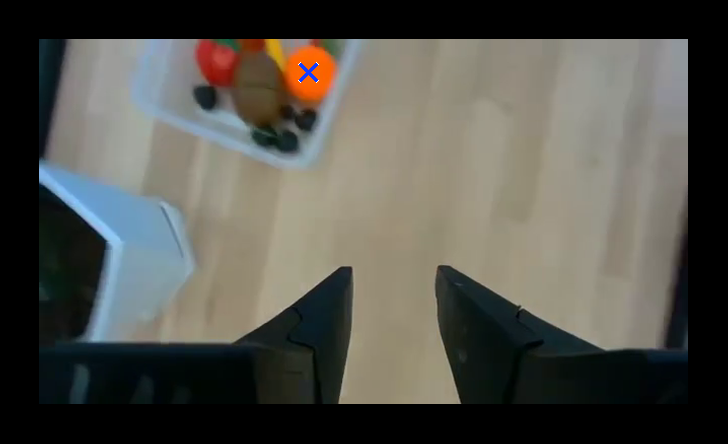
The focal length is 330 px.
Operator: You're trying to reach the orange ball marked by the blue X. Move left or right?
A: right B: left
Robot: B
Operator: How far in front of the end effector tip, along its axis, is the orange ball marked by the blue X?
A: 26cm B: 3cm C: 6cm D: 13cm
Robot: A
